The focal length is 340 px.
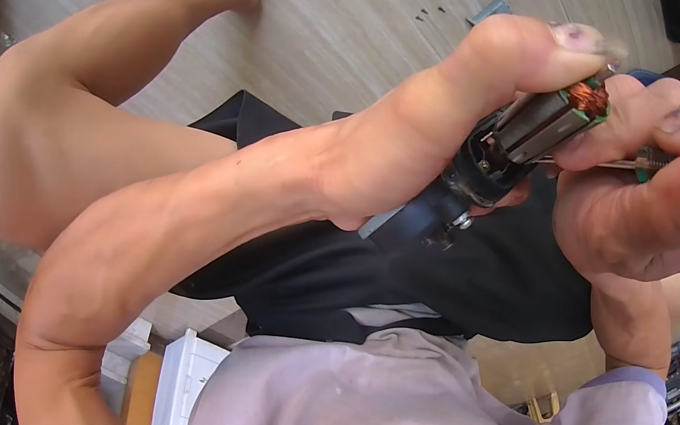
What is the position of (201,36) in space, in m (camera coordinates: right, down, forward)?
(-0.239, -0.299, 0.478)

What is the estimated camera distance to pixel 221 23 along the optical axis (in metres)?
0.467

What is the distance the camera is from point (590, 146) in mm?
89

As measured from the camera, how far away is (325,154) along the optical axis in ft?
0.413

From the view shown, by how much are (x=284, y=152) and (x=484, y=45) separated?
0.280 feet

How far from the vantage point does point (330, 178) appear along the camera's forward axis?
12.3 centimetres

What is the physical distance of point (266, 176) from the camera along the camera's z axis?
132 millimetres

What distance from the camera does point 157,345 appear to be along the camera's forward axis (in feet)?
3.850

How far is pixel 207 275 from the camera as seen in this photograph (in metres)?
0.290

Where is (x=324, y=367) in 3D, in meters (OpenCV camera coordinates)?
(-0.016, 0.130, 0.263)

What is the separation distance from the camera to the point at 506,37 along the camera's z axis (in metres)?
0.070

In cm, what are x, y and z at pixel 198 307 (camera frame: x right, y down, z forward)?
(-52.6, 33.4, 112.2)

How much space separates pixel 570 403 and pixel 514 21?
1.073 feet

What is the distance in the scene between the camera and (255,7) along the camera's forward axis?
0.440 metres
